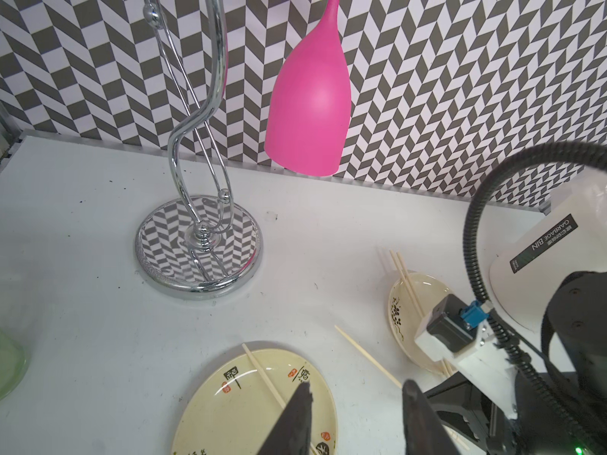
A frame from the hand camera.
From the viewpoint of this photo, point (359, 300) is 38 centimeters away.
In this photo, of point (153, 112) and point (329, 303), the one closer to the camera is point (329, 303).
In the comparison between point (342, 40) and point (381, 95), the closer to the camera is point (342, 40).
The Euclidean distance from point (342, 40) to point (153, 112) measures 30 centimeters.
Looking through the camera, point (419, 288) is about 41 centimeters away.
